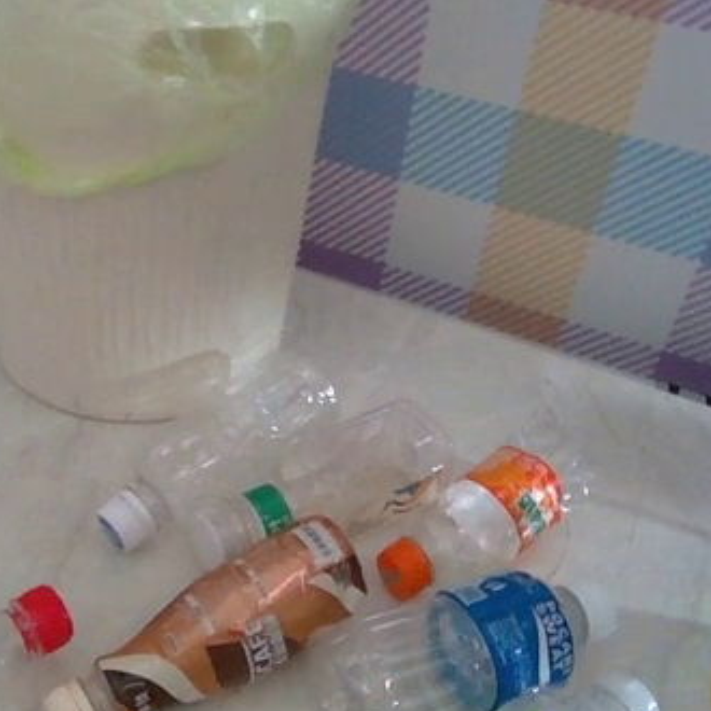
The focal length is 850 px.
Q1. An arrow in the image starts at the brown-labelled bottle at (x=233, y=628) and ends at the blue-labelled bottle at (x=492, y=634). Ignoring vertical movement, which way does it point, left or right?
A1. right

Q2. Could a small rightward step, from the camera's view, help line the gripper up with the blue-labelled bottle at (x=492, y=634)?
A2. yes

